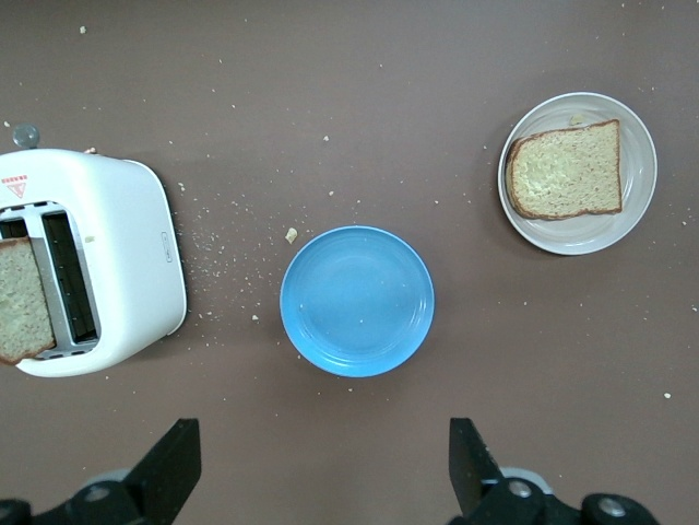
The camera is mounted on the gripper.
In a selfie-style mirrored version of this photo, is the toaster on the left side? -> no
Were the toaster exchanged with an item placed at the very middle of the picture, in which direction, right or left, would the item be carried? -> left
